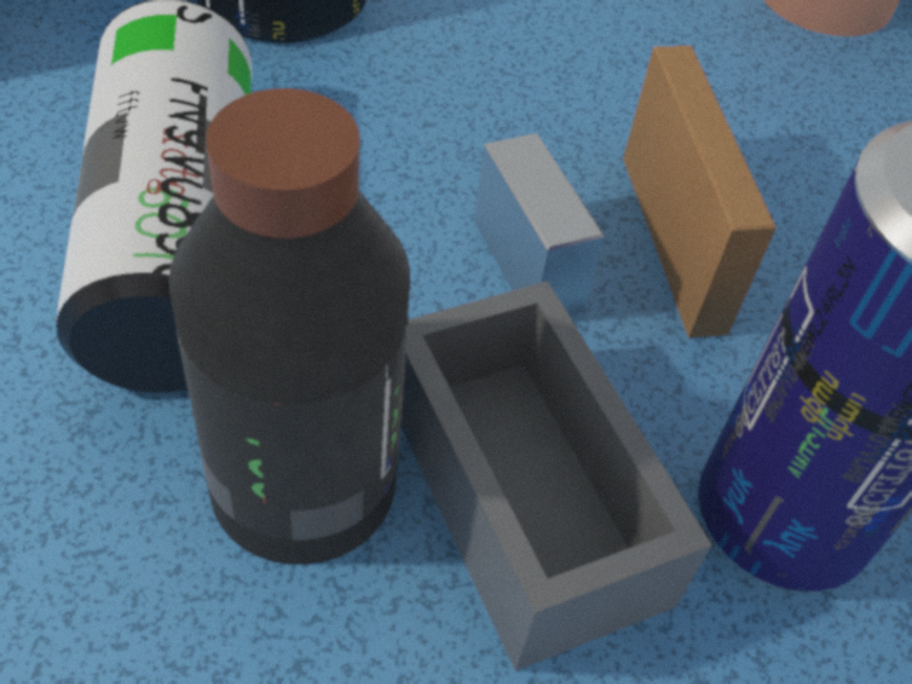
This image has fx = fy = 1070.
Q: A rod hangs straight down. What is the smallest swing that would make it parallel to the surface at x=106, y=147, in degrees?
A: 56
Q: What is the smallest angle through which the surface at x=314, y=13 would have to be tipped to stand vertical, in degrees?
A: 0
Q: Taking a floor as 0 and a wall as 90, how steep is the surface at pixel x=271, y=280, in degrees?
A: 62
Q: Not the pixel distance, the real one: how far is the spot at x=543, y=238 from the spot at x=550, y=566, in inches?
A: 4
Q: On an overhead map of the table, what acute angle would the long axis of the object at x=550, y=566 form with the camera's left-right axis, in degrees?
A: 67
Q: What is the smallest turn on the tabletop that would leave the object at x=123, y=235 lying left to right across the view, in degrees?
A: 84
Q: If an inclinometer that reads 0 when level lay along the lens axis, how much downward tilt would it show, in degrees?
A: 51
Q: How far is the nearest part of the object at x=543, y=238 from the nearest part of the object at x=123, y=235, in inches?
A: 3
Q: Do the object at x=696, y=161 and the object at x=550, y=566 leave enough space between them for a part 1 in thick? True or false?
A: True
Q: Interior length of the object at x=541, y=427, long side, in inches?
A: 3
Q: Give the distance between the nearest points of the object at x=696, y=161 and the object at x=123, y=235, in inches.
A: 5
